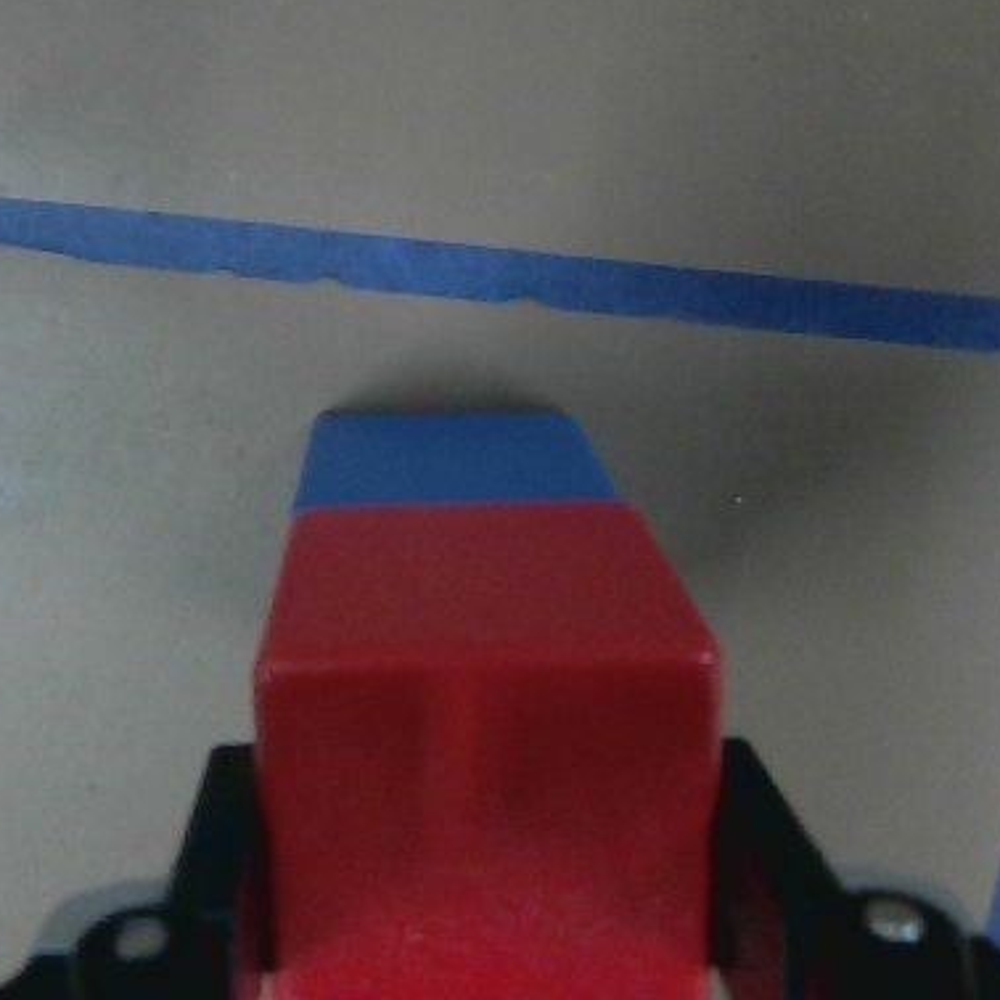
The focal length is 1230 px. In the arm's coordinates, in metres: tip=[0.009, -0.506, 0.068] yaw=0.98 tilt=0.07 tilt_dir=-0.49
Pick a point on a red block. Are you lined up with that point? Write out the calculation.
Red block: at (485, 715)
Going straight down, the gripper lands at: (477, 811)
Gap right in the image ≈ 0.000 m
Gap up in the image ≈ 0.025 m
Image right, in the arm's axes = (cos(yaw), sin(yaw)) = (cos(0.98), sin(0.98)) = (0.557, 0.830)
Image up, in the arm's axes = (-sin(yaw), cos(yaw)) = (-0.830, 0.557)
Move = gap right * image right + gap up * image up = 0.000 * (0.557, 0.830) + 0.025 * (-0.830, 0.557) = (-0.021, 0.014) m
Target = tip + move = (0.009, -0.506) + (-0.021, 0.014) = (-0.012, -0.492) m
Distance to move = sqrt((-0.021)^2 + 0.014^2) = 0.025 m
Lined up (within 0.02 m)? 0.025 >= 0.02, so no
